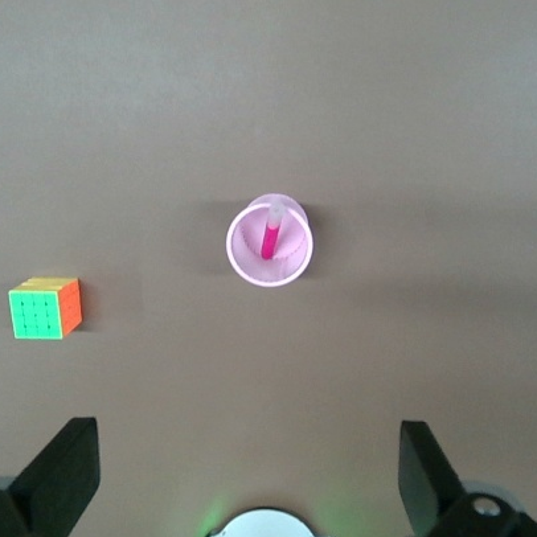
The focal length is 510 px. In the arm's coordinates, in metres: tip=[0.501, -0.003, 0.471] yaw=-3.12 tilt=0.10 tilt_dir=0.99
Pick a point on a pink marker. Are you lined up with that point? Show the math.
Pink marker: pixel (275, 209)
Where the gripper would land: (296, 243)
Error right in the picture ≈ -0.019 m
Error up in the picture ≈ 0.045 m
Picture right, in the arm's axes = (cos(yaw), sin(yaw)) = (cos(-3.12), sin(-3.12)) = (-1.000, -0.022)
Picture up, in the arm's axes = (-sin(yaw), cos(yaw)) = (0.022, -1.000)
Move = error right × picture right + error up × picture up = -0.019 × (-1.000, -0.022) + 0.045 × (0.022, -1.000) = (0.020, -0.045) m
New position = tip + move = (0.501, -0.003) + (0.020, -0.045) = (0.521, -0.048) m
Length of the move = √(0.020² + (-0.045)²) = 0.049 m
Lined up (within 0.02 m)? 0.049 ≥ 0.02, so no
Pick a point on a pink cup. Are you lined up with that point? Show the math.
Pink cup: pixel (241, 255)
Where the gripper would land: (296, 243)
Error right in the picture ≈ -0.060 m
Error up in the picture ≈ -0.008 m
Picture right, in the arm's axes = (cos(yaw), sin(yaw)) = (cos(-3.12), sin(-3.12)) = (-1.000, -0.022)
Picture up, in the arm's axes = (-sin(yaw), cos(yaw)) = (0.022, -1.000)
Move = error right × picture right + error up × picture up = -0.060 × (-1.000, -0.022) + (-0.008) × (0.022, -1.000) = (0.060, 0.009) m
New position = tip + move = (0.501, -0.003) + (0.060, 0.009) = (0.561, 0.006) m
Length of the move = √(0.060² + 0.009²) = 0.061 m
Lined up (within 0.02 m)? 0.061 ≥ 0.02, so no
